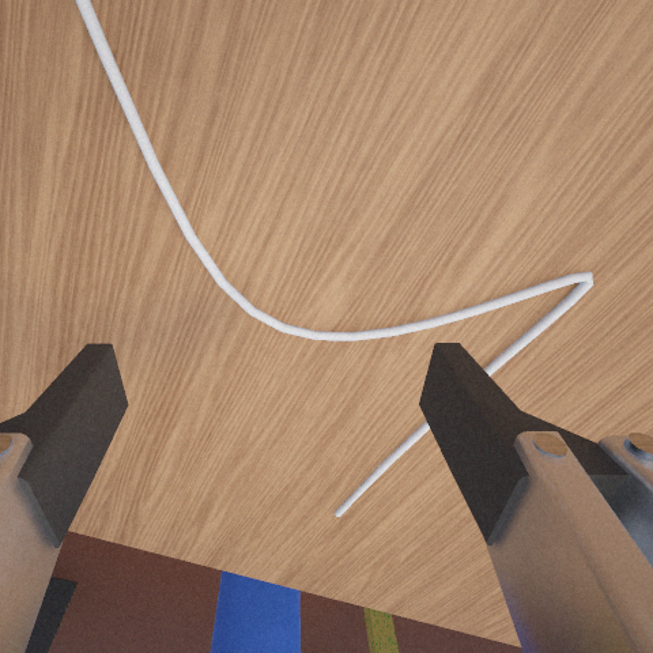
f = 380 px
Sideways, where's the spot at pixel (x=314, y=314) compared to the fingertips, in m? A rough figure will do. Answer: right by 0.02 metres
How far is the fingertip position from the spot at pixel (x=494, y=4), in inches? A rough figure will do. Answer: about 5 inches
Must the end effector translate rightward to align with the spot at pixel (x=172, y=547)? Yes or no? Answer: no
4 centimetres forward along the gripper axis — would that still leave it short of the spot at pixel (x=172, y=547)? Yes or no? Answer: yes
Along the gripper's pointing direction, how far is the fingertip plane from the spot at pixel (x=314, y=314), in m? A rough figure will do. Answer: about 0.08 metres
